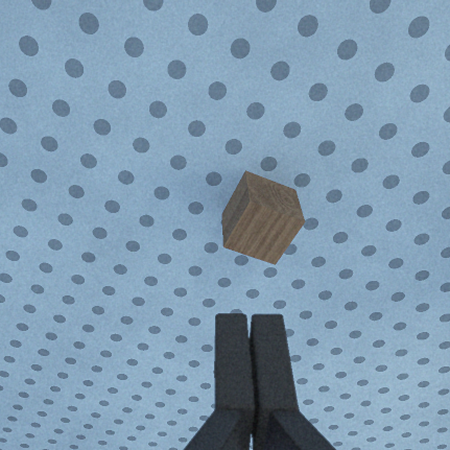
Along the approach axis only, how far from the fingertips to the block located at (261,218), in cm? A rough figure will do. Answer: 10 cm
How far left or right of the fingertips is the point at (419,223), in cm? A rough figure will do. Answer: 11 cm to the right
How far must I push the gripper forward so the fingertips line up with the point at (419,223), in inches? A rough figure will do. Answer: 5 in
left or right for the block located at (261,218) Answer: right
